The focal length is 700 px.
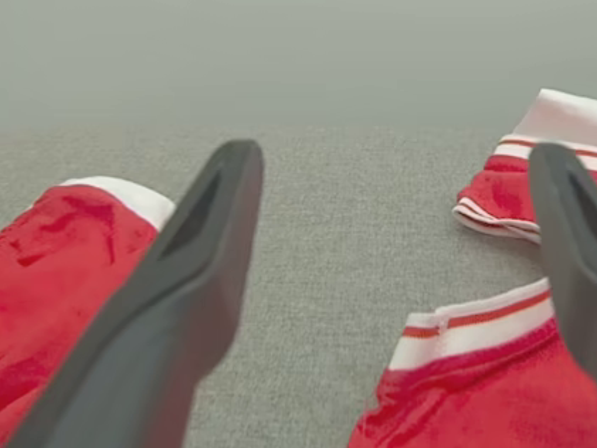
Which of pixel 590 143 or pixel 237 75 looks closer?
pixel 590 143

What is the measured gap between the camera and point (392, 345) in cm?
27.7

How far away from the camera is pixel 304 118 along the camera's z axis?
30.42 inches

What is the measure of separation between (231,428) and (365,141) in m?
0.220

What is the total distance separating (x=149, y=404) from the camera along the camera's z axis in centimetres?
7.3

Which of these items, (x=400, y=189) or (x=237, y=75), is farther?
(x=237, y=75)

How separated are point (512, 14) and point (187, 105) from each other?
367 mm

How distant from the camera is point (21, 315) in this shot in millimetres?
272

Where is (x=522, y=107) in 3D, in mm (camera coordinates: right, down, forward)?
(238, -123, 710)

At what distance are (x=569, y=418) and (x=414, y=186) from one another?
0.172m

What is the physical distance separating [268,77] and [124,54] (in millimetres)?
159

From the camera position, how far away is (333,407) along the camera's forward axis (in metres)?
0.258

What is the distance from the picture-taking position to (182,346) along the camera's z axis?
79 mm

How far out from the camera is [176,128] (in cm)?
48.1

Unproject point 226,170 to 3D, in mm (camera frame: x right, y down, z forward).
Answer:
(-10, -7, 97)

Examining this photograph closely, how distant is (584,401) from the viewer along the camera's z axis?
229mm

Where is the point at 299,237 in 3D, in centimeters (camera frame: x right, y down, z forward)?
(0.2, 0.6, 34.4)

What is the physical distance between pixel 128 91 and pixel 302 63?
204mm

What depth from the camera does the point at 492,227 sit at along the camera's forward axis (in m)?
0.324

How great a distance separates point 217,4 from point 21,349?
540 mm
